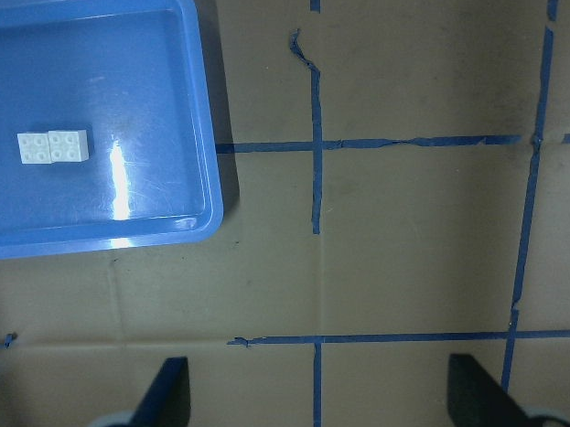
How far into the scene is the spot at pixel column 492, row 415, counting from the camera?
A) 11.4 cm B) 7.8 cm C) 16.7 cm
A)
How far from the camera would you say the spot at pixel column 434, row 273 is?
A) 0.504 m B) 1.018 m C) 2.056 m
A)
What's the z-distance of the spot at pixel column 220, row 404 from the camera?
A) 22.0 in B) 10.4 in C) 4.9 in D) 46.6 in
A)
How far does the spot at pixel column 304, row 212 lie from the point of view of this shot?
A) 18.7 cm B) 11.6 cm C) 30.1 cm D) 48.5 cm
D)
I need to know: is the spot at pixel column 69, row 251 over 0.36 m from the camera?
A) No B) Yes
B)
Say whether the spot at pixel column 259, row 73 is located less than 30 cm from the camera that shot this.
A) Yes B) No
B)
